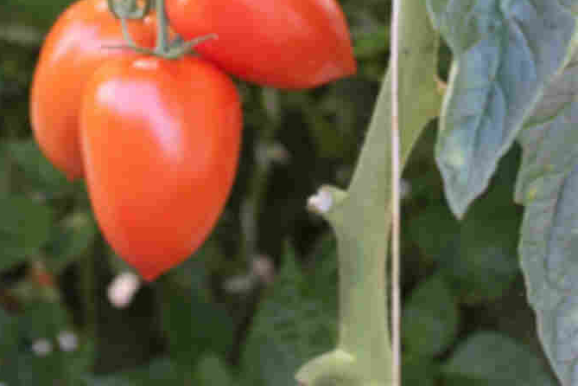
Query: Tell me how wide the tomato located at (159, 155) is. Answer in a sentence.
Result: It measures about 5.2 centimeters.
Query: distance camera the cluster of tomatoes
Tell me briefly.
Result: Looks like 55.2 centimeters.
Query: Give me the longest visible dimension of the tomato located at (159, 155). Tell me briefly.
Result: 7.5 centimeters end to end.
